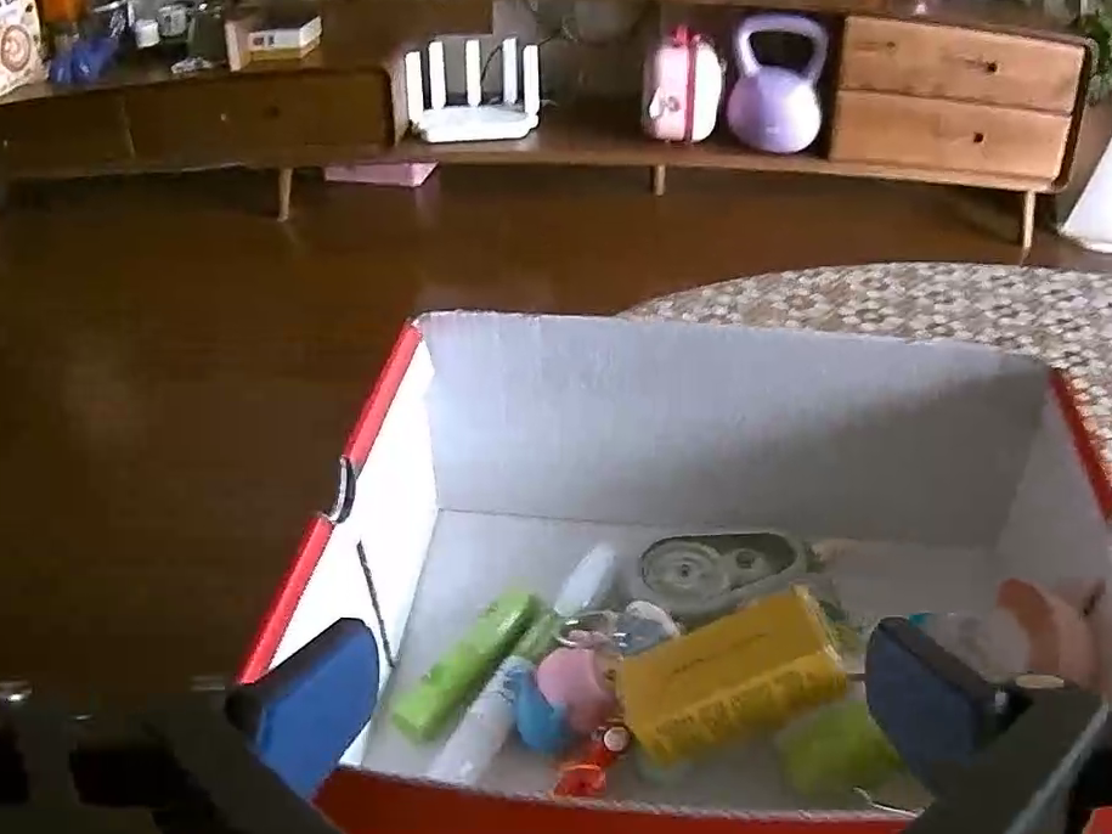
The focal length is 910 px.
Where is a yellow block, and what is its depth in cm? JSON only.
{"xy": [738, 676], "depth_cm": 27.9}
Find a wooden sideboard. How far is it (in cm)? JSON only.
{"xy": [953, 89], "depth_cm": 155.2}
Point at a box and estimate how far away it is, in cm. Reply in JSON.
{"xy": [508, 445], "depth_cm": 40.1}
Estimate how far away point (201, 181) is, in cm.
193.1
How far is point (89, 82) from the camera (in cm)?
156.2
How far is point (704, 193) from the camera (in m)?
1.885
